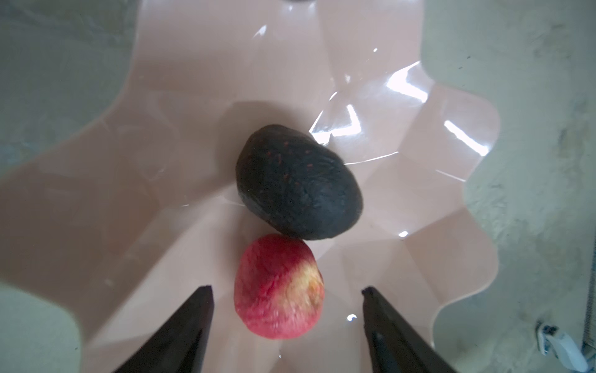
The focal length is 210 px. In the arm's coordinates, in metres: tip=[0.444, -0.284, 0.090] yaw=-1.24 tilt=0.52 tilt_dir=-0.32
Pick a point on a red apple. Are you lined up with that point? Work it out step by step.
Red apple: pixel (278, 285)
Where the gripper would land: (276, 283)
Error right in the image ~ 0.002 m
Error up in the image ~ -0.001 m
Image right, in the arm's axes = (cos(yaw), sin(yaw)) = (cos(-1.24), sin(-1.24)) = (0.325, -0.946)
Image up, in the arm's axes = (-sin(yaw), cos(yaw)) = (0.946, 0.325)
Move = error right * image right + error up * image up = 0.002 * (0.325, -0.946) + (-0.001) * (0.946, 0.325) = (0.000, -0.002) m
New position = tip + move = (0.444, -0.284) + (0.000, -0.002) = (0.444, -0.286) m
Length of the move = sqrt(0.000**2 + (-0.002)**2) = 0.002 m
Lined up (within 0.02 m)? 0.002 < 0.02, so yes
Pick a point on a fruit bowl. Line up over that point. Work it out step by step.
Fruit bowl: pixel (336, 86)
Where the gripper would land: (276, 283)
Error right in the image ~ 0.048 m
Error up in the image ~ 0.105 m
Image right, in the arm's axes = (cos(yaw), sin(yaw)) = (cos(-1.24), sin(-1.24)) = (0.325, -0.946)
Image up, in the arm's axes = (-sin(yaw), cos(yaw)) = (0.946, 0.325)
Move = error right * image right + error up * image up = 0.048 * (0.325, -0.946) + 0.105 * (0.946, 0.325) = (0.115, -0.011) m
New position = tip + move = (0.444, -0.284) + (0.115, -0.011) = (0.559, -0.295) m
Length of the move = sqrt(0.115**2 + (-0.011)**2) = 0.116 m
Already lined up (within 0.02 m)? 0.116 >= 0.02, so no
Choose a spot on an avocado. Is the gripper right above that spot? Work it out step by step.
Avocado: pixel (299, 189)
Where the gripper would land: (276, 283)
Error right in the image ~ 0.011 m
Error up in the image ~ 0.046 m
Image right, in the arm's axes = (cos(yaw), sin(yaw)) = (cos(-1.24), sin(-1.24)) = (0.325, -0.946)
Image up, in the arm's axes = (-sin(yaw), cos(yaw)) = (0.946, 0.325)
Move = error right * image right + error up * image up = 0.011 * (0.325, -0.946) + 0.046 * (0.946, 0.325) = (0.047, 0.005) m
New position = tip + move = (0.444, -0.284) + (0.047, 0.005) = (0.491, -0.279) m
Length of the move = sqrt(0.047**2 + 0.005**2) = 0.047 m
Lined up (within 0.02 m)? 0.047 >= 0.02, so no
